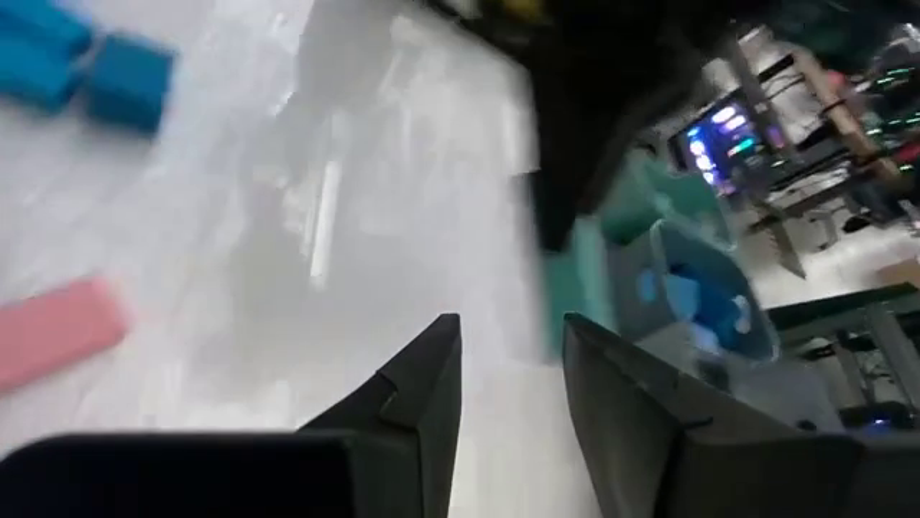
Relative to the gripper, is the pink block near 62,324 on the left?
Yes.
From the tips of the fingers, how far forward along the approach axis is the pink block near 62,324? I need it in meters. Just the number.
0.051
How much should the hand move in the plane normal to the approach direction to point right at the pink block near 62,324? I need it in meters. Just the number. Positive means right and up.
-0.152, -0.023
